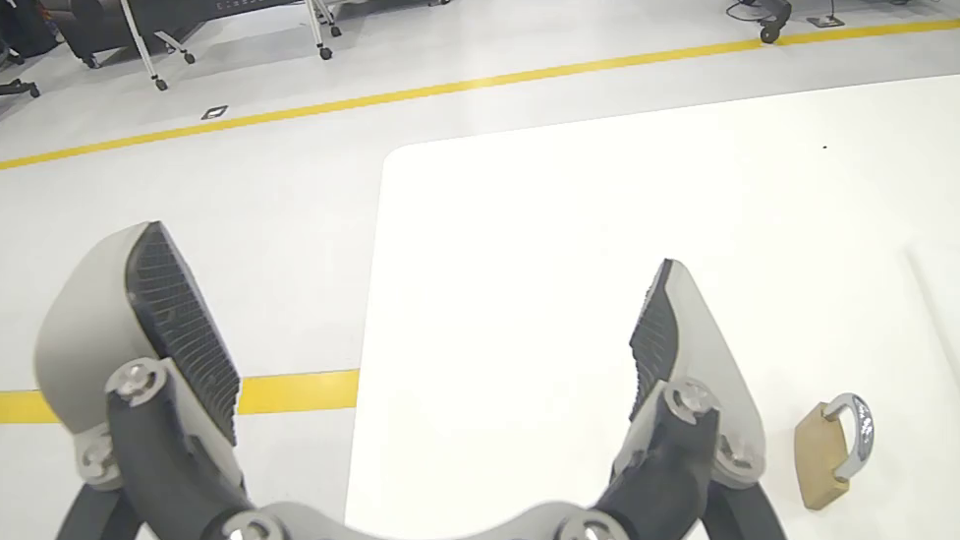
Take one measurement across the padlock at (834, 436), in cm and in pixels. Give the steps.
Real span ≈ 4.8 cm
Endpoints: (834, 398), (834, 500)
Span in the image = 500 − 398 = 102 px
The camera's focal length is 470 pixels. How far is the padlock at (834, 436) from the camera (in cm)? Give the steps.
Depth = focal length × real span / span in the image = 470 × 4.8 / 102 = 22.1 cm
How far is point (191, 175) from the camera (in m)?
2.058
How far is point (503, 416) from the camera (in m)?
0.296
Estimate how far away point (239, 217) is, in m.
1.782
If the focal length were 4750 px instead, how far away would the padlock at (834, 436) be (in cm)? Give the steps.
Depth = focal length × real span / span in the image = 4750 × 4.8 / 102 = 223.5 cm
